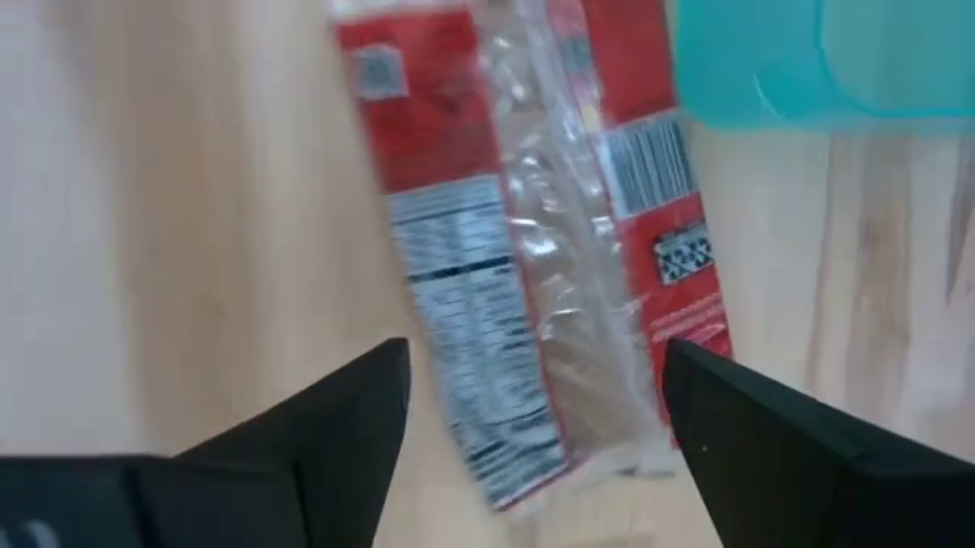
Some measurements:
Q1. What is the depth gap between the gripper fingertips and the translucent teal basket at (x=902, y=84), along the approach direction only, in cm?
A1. about 11.2 cm

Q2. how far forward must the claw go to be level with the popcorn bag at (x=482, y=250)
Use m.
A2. about 0.035 m

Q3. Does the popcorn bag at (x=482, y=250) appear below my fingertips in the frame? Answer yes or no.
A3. no

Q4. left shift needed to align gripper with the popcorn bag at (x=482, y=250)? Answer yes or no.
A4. yes

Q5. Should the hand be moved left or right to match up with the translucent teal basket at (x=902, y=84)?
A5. right

